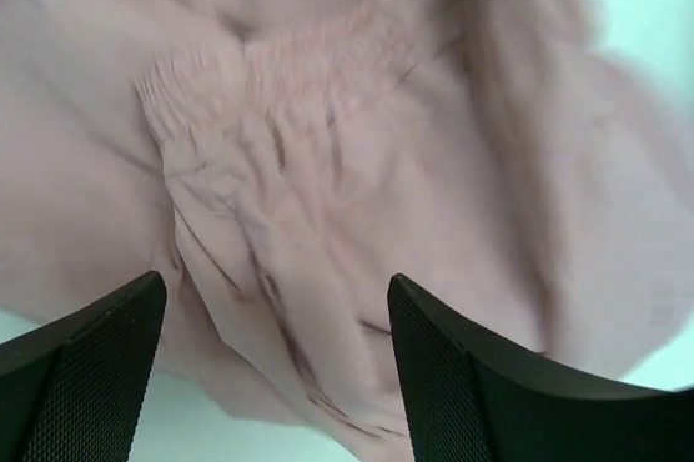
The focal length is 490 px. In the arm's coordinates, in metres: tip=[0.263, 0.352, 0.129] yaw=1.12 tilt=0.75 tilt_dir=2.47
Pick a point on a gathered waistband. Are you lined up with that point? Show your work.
Gathered waistband: at (259, 71)
Going straight down, the gripper lands at: (243, 230)
Offset right in the image ≈ 0.010 m
Offset up in the image ≈ 0.079 m
Image right, in the arm's axes = (cos(yaw), sin(yaw)) = (cos(1.12), sin(1.12)) = (0.436, 0.900)
Image up, in the arm's axes = (-sin(yaw), cos(yaw)) = (-0.900, 0.436)
Move = offset right × image right + offset up × image up = 0.010 × (0.436, 0.900) + 0.079 × (-0.900, 0.436) = (-0.067, 0.043) m
Goal = tip + move = (0.263, 0.352) + (-0.067, 0.043) = (0.196, 0.395) m
Length of the move = √((-0.067)² + 0.043²) = 0.080 m
Lined up (within 0.02 m)? 0.080 ≥ 0.02, so no
